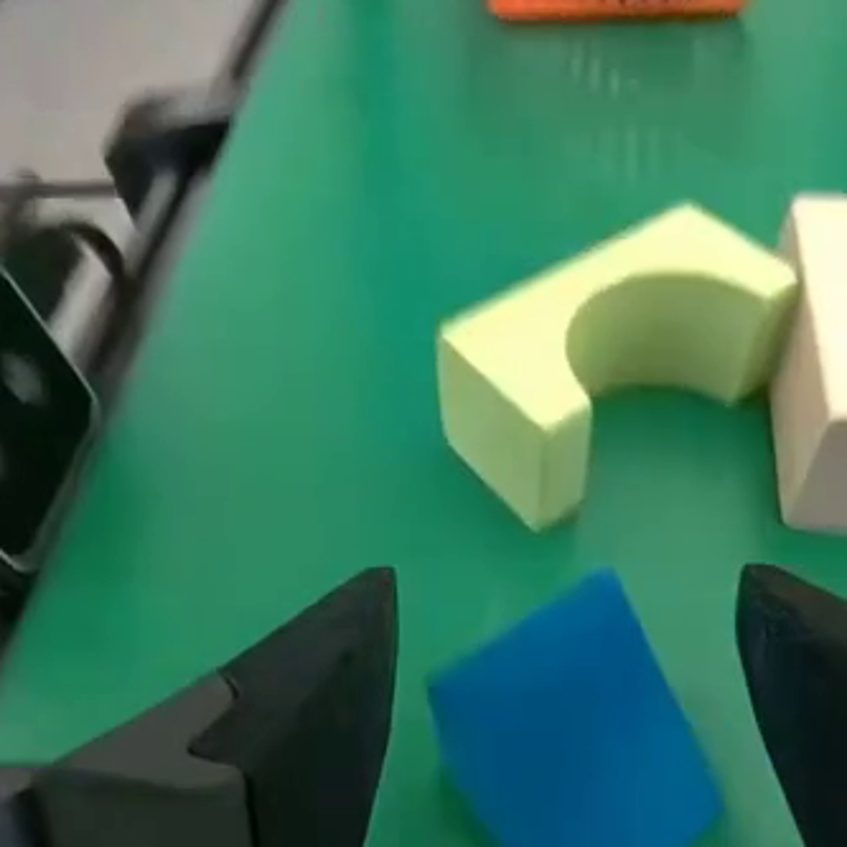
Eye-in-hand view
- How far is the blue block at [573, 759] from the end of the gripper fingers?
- 0.020 metres
